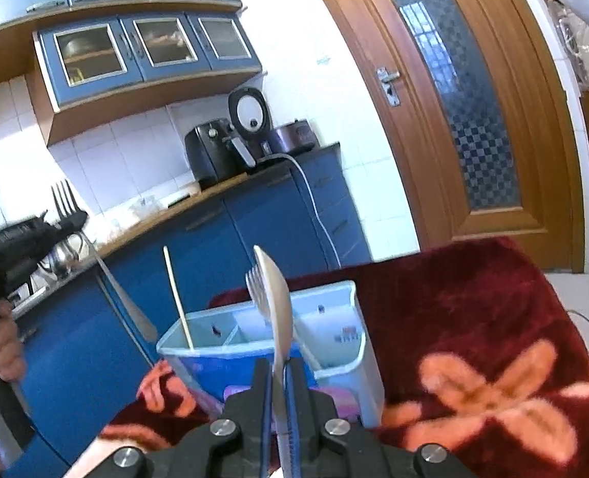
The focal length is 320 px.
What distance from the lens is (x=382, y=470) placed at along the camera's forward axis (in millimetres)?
56

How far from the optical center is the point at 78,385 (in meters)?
0.577

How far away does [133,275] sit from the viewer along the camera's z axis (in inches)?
29.34

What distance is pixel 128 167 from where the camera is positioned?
1248 millimetres

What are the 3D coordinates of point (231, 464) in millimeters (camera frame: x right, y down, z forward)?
(-15, 55, 62)

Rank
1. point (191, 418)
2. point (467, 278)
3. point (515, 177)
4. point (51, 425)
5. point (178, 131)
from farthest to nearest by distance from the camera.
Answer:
point (178, 131), point (515, 177), point (51, 425), point (467, 278), point (191, 418)

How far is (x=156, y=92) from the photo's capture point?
46.10 inches

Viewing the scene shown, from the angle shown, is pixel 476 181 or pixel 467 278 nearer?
pixel 467 278

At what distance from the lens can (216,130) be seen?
4.047ft

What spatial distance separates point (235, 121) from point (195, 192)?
497mm

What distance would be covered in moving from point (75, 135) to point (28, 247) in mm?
1208

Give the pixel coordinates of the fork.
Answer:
(120, 295)

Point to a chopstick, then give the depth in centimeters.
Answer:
(174, 290), 32.5 centimeters

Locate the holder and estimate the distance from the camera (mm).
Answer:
(343, 313), 255 mm

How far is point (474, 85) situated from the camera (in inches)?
40.70

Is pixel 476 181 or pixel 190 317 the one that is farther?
pixel 476 181

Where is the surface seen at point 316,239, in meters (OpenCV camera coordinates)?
(0.093, 0.003, 1.343)

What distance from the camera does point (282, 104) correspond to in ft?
5.258

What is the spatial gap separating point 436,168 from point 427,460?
1.418 metres

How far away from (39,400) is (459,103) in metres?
1.726

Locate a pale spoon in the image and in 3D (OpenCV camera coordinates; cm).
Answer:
(277, 300), at (-0.8, 2.7, 13.7)
